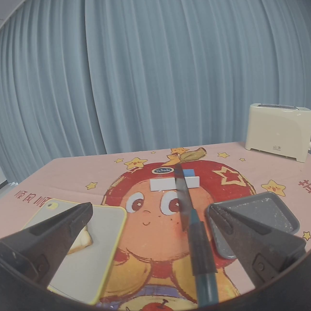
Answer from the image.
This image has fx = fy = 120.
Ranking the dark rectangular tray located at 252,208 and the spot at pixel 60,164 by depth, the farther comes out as the spot at pixel 60,164.
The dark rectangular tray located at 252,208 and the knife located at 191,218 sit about 14 cm from each other.
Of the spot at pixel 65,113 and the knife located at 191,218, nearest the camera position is the knife located at 191,218.
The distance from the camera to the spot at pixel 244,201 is 21 cm.
